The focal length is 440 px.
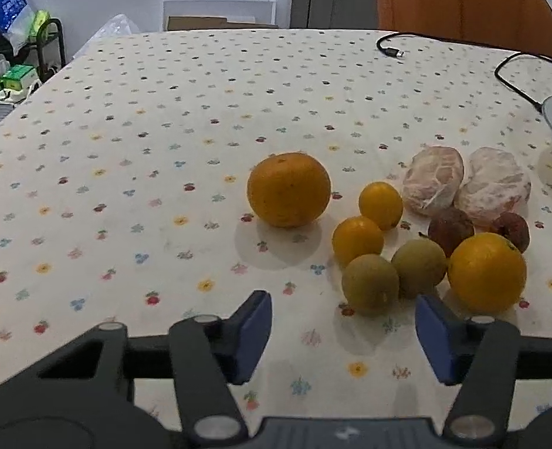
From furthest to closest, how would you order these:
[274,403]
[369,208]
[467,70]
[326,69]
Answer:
[467,70] > [326,69] > [369,208] > [274,403]

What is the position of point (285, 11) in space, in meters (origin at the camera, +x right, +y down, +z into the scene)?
(0.018, -0.862, 1.631)

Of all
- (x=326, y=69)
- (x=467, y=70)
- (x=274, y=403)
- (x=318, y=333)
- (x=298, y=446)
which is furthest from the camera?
(x=467, y=70)

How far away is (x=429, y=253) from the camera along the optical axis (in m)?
0.19

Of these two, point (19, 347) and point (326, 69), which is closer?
point (19, 347)

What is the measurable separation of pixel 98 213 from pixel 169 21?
1613 mm

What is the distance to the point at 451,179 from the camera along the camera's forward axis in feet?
0.80

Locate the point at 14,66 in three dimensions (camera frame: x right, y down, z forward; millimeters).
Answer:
(-1055, -583, 1413)

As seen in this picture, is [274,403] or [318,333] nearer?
[274,403]

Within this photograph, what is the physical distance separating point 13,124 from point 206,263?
0.816 feet

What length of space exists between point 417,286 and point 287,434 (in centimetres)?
14.6

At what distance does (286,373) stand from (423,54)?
0.46 m

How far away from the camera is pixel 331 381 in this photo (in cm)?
16.6

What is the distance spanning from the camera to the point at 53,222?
0.771 feet

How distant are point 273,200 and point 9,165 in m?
0.21

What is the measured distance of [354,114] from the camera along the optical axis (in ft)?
1.15

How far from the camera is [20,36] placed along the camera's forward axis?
1428mm

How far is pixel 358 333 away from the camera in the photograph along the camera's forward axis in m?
0.18

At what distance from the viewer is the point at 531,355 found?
0.276 ft

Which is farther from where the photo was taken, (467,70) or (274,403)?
(467,70)

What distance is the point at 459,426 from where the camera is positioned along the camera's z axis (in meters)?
0.06

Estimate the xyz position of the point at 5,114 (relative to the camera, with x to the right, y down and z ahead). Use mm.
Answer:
(-1054, -388, 1399)

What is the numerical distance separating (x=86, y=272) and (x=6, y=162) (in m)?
0.15
